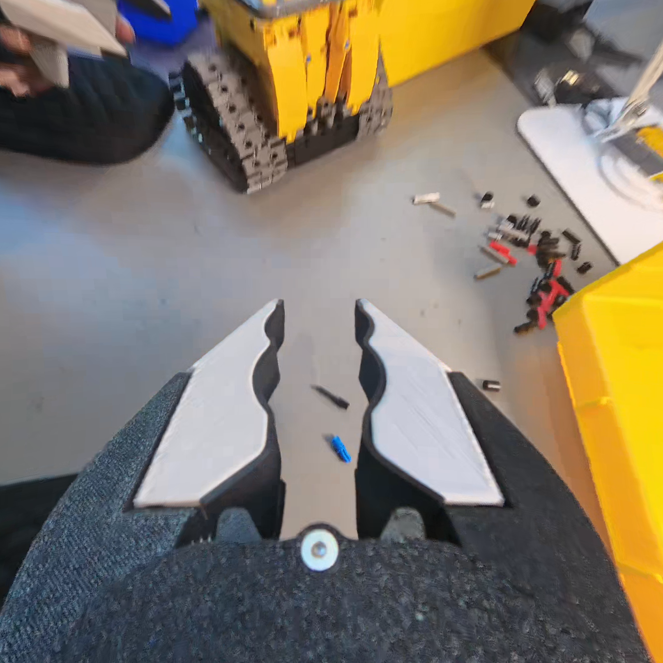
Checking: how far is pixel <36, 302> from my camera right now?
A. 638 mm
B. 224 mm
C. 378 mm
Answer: B
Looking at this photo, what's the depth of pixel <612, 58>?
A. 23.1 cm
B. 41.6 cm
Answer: B
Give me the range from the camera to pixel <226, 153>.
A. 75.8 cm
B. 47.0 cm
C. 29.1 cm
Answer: C
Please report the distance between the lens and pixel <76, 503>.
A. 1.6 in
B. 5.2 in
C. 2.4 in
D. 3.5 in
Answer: C
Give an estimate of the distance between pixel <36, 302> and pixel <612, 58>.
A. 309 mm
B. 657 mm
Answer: B
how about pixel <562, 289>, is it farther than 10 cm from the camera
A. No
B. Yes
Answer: B
